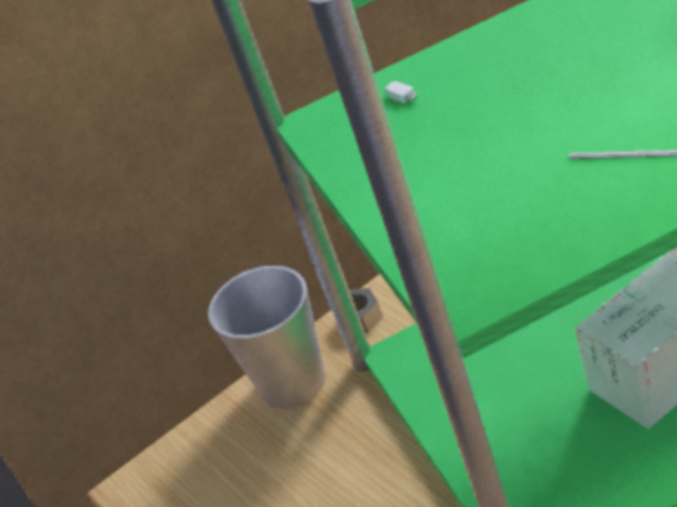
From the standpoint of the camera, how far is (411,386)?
121.3 cm

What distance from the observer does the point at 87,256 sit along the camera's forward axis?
5.234 ft

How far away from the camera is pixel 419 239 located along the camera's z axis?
31.55 inches

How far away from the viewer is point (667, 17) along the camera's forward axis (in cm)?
106.3

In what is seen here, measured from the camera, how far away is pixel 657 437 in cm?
109.7

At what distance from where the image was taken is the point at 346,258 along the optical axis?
1835mm

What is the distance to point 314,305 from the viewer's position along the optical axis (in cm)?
183.4

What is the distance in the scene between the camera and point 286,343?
3.929ft

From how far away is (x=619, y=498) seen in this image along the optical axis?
1.064m
